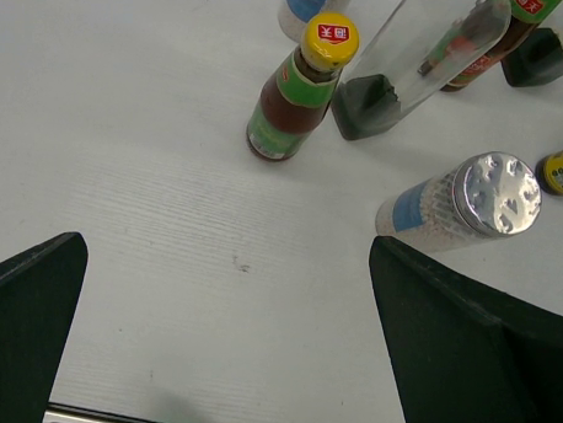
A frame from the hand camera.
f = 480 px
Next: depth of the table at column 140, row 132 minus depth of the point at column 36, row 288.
~31.8 centimetres
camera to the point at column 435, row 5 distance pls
~29.8 centimetres
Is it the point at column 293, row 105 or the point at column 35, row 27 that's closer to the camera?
The point at column 293, row 105
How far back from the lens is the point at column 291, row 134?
~36.8 centimetres
